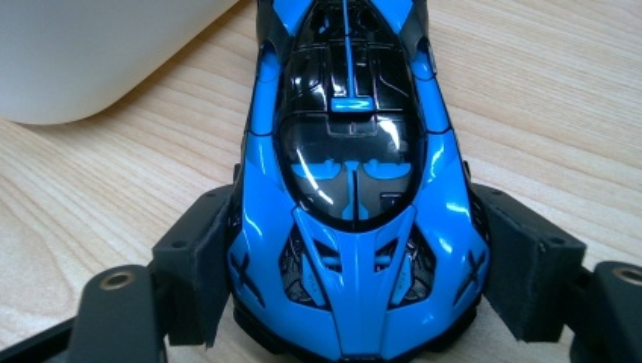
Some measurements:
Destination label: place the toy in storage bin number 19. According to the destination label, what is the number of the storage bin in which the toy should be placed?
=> The toy should be placed in storage bin number 19.
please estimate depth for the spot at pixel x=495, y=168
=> 122 mm
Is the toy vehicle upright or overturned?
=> Upright.
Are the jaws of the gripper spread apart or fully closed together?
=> The jaws are spread apart, with a toy car between them.
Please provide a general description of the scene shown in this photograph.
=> A glossy blue and black toy sports car rests on a light surface with a wood-grain pattern. Dark gripper fingers are positioned on either side of its front end. Part of a smooth, off-white object with a rounded corner is visible at the upper left.
